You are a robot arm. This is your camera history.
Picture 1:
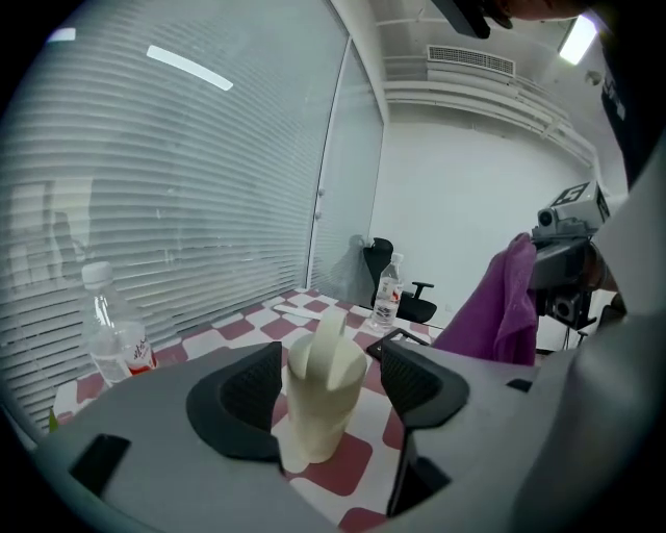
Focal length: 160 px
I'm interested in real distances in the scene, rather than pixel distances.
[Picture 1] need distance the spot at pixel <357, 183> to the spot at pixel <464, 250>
138.7 cm
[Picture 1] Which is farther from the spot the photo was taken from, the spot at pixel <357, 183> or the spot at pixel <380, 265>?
The spot at pixel <380, 265>
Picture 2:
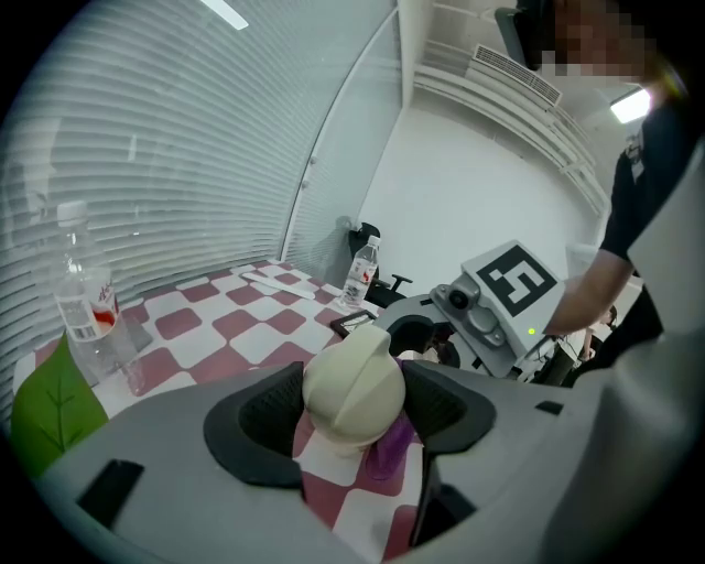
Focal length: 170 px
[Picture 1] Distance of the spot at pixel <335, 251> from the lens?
100.1 cm
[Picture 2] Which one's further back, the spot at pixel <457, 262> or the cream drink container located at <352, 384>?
The spot at pixel <457, 262>
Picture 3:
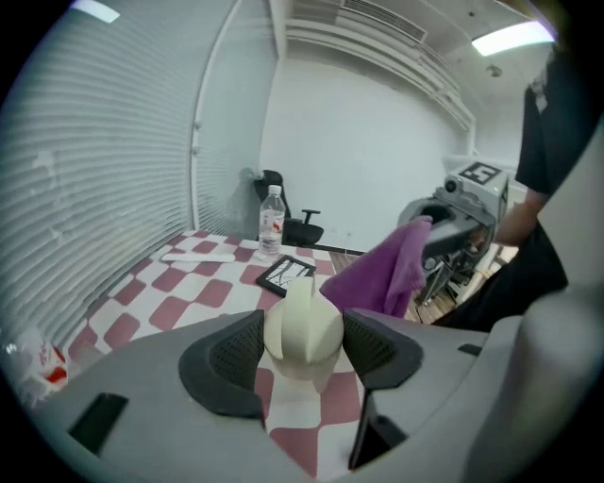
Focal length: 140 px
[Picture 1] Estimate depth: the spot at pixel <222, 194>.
32.9 cm
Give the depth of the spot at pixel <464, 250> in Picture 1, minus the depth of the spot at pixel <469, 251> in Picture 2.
-22.5 cm
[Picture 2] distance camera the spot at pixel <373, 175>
154.1 cm
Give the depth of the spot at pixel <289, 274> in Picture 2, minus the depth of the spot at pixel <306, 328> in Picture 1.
16.6 cm
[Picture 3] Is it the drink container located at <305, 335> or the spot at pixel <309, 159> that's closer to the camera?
The drink container located at <305, 335>
